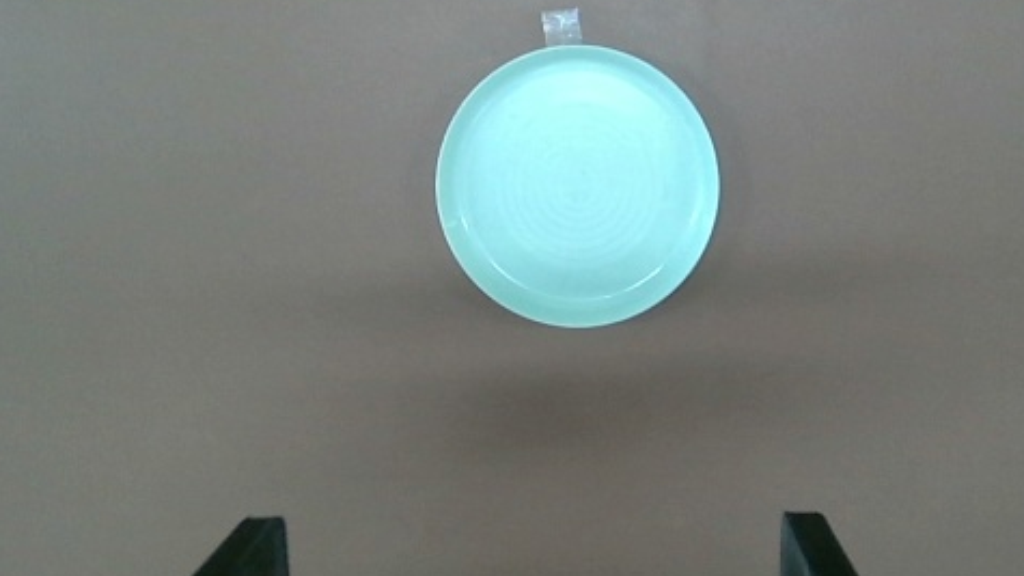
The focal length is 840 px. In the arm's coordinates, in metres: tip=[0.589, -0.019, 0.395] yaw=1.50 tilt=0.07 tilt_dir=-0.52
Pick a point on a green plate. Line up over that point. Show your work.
Green plate: at (578, 182)
Spot straight below the gripper: (591, 222)
Error right in the picture ≈ -0.008 m
Error up in the picture ≈ 0.028 m
Picture right, in the arm's axes = (cos(yaw), sin(yaw)) = (cos(1.50), sin(1.50)) = (0.071, 0.997)
Picture up, in the arm's axes = (-sin(yaw), cos(yaw)) = (-0.997, 0.071)
Move = error right × picture right + error up × picture up = -0.008 × (0.071, 0.997) + 0.028 × (-0.997, 0.071) = (-0.028, -0.006) m
Goal = tip + move = (0.589, -0.019) + (-0.028, -0.006) = (0.561, -0.025) m
Length of the move = √((-0.028)² + (-0.006)²) = 0.029 m
Lined up before the move (within 0.02 m)? 0.029 ≥ 0.02, so no
